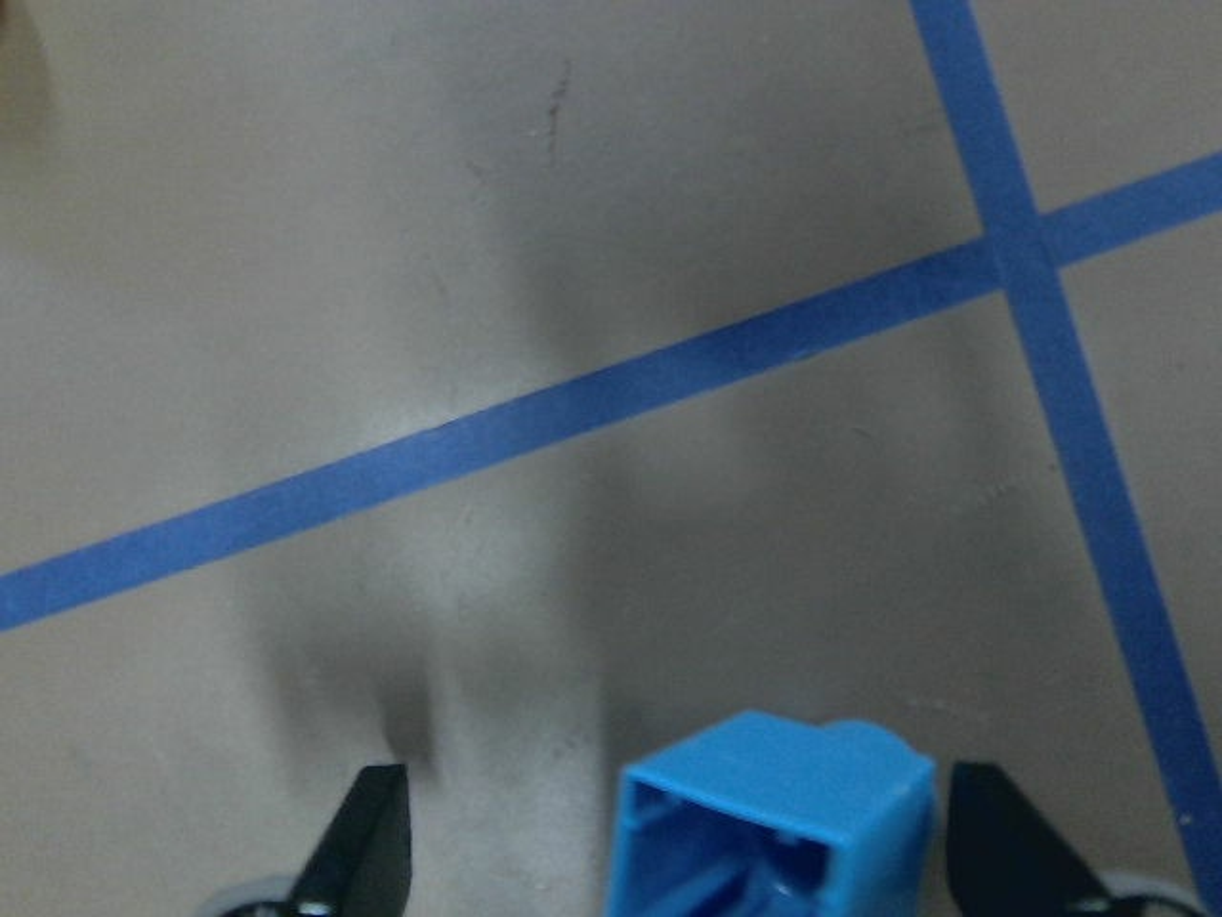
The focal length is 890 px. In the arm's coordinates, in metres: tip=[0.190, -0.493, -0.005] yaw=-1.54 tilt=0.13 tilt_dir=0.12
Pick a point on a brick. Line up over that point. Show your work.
Brick: pixel (772, 812)
Where the gripper would land: (684, 779)
Offset right in the picture ≈ 0.012 m
Offset up in the picture ≈ 0.005 m (as if seen from straight overhead; perspective puts the point's pixel below the landing spot)
Picture right, in the arm's axes = (cos(yaw), sin(yaw)) = (cos(-1.54), sin(-1.54)) = (0.031, -1.000)
Picture up, in the arm's axes = (-sin(yaw), cos(yaw)) = (1.000, 0.031)
Move = offset right × picture right + offset up × picture up = 0.012 × (0.031, -1.000) + 0.005 × (1.000, 0.031) = (0.005, -0.012) m
New position = tip + move = (0.190, -0.493) + (0.005, -0.012) = (0.195, -0.505) m
Distance to move = √(0.005² + (-0.012)²) = 0.013 m
Already lined up (within 0.02 m)? 0.013 < 0.02, so yes
